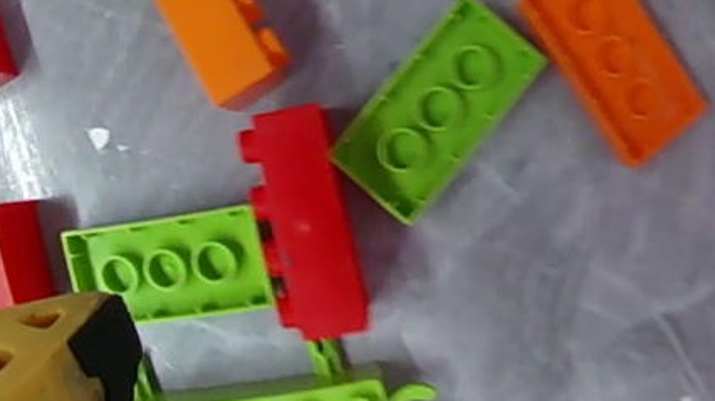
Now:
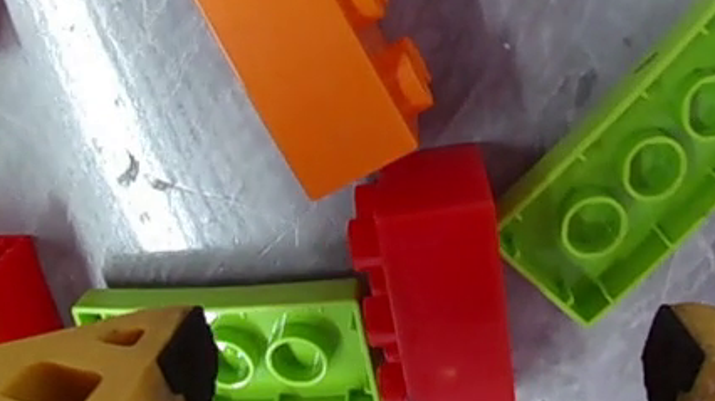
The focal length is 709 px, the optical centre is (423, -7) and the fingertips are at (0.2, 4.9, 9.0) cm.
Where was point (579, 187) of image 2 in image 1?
[389, 122]
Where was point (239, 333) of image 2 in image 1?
[174, 246]
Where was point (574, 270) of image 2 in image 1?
[394, 182]
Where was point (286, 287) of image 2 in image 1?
[206, 212]
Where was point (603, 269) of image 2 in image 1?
[417, 186]
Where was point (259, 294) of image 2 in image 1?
[187, 216]
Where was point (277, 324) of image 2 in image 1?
[200, 239]
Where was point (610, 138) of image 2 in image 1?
[403, 89]
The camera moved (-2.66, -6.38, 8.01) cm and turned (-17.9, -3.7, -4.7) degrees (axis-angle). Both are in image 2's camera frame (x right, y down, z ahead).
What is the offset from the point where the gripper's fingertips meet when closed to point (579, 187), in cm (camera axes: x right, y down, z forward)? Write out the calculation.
Same point in image 1: (389, 122)
Lens distortion: small
Corrected for the turn = (389, 122) rotated by (17.9, 3.7, 4.7) degrees = (434, -103)
Shift in y = -103 - 187 = -290 px
Pixels from centre = -103 - (-7) = -96 px
Depth = (focal length · move down - pixels from centre · move ahead) / shift = (709 · (-6.38) - (-96) · 8.01) / (-290) = (-4523.42 - (-768.96)) / (-290) = -3754.46 / (-290) = 12.9 cm
Right of the camera ≈ 3.0 cm
Down from the camera ≈ 3.7 cm
Offset = (right, down, depth) - fingertips = (3.0, 3.7, 12.9) - (0.2, 4.9, 9.0) = (2.8, -1.2, 3.9) cm
Would closing now pinch that exact spot? no
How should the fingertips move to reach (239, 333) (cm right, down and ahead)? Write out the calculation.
Same point in image 1: (174, 246)
Lens distortion: small
Corrected for the turn = (174, 246) rotated by (17.9, 3.7, 4.7) degrees = (227, -5)
Shift in y = -5 - 333 = -338 px
Pixels from centre = -5 - (-7) = 2 px
Depth = (focal length · move down - pixels from centre · move ahead) / shift = (709 · (-6.38) - 2 · 8.01) / (-338) = (-4523.42 - 16.02) / (-338) = -4539.44 / (-338) = 13.4 cm
Right of the camera ≈ -3.9 cm
Down from the camera ≈ 7.3 cm
Offset = (right, down, depth) - fingertips = (-3.9, 7.3, 13.4) - (0.2, 4.9, 9.0) = (-4.1, 2.4, 4.4) cm
Would closing now pinch that exact spot? no
